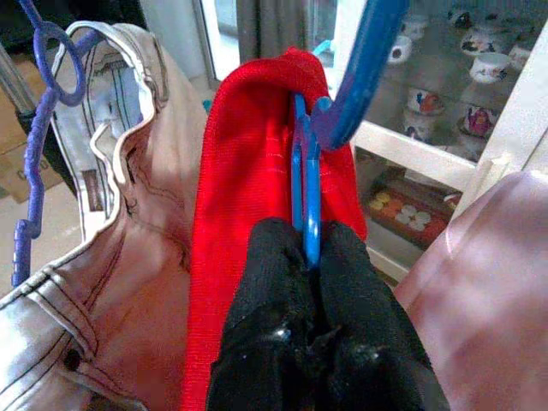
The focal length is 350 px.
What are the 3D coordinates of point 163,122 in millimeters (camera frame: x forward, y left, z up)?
(228, 73, 54)

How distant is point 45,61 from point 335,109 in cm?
19.1

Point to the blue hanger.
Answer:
[306, 183]

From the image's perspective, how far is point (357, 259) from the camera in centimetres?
7.5

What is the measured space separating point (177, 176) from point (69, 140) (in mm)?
140

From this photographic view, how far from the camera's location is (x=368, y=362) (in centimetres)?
5.6

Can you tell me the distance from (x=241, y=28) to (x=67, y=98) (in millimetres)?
999

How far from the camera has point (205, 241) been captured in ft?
0.397

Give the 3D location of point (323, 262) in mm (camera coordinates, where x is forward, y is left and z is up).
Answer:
(77, -11, -13)

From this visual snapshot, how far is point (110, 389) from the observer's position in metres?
0.169

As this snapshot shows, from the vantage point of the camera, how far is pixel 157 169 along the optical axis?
0.224 meters

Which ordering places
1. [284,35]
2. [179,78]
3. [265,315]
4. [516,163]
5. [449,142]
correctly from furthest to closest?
[284,35] > [449,142] > [516,163] > [179,78] > [265,315]

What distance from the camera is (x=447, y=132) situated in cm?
66.8

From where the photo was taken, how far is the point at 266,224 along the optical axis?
0.281 ft

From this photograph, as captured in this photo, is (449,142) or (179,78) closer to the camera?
(179,78)

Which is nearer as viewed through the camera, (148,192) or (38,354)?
(38,354)

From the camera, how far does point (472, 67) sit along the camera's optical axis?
1.913 feet

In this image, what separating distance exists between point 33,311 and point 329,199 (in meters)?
0.119
